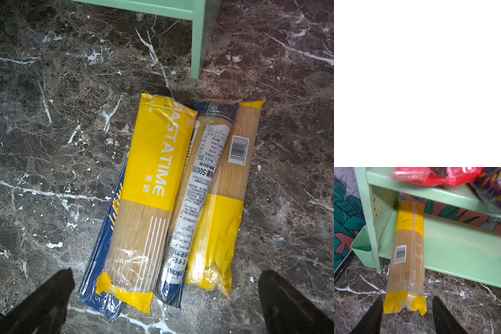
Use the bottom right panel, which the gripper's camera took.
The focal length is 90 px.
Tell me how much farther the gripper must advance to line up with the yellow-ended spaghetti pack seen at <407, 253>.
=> 102 mm
